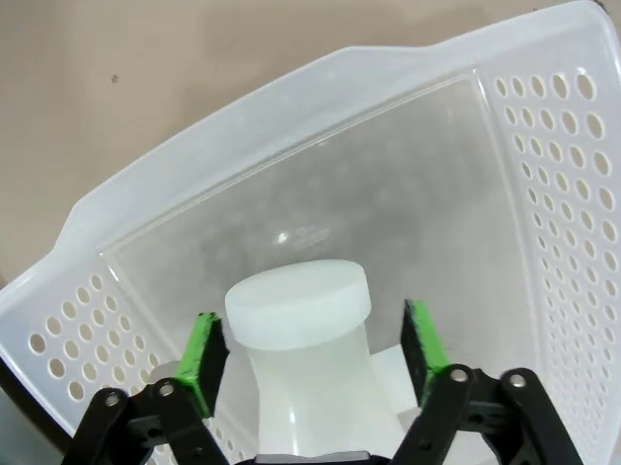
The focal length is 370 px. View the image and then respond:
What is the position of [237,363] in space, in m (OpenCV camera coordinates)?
(-0.037, 0.067, 0.179)

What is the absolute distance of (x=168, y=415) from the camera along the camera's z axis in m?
0.083

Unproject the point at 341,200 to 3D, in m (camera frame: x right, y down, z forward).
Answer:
(0.013, -0.013, 0.151)

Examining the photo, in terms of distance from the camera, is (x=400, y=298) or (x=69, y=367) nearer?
(x=69, y=367)

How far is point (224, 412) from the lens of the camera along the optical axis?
0.624 feet

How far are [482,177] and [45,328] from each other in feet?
0.622

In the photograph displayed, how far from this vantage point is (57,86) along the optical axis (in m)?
0.129

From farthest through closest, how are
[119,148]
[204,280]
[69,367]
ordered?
[204,280], [119,148], [69,367]

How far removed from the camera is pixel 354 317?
0.122 m

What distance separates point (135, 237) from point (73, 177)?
41mm

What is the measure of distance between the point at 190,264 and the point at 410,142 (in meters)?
0.109

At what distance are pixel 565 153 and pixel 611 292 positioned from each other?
0.176 feet

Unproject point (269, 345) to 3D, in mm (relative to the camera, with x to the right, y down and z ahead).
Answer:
(-13, 38, 119)

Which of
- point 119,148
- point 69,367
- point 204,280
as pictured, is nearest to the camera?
point 69,367

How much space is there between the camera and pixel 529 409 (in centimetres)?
7.4

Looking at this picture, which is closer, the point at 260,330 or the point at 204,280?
the point at 260,330

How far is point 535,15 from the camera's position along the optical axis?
0.062m

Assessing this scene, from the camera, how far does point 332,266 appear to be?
139 mm

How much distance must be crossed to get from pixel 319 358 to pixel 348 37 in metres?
0.118

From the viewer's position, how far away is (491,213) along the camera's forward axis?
154 millimetres

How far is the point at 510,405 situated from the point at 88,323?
6.22 inches

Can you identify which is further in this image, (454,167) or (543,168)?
(454,167)

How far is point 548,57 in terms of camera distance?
0.086m
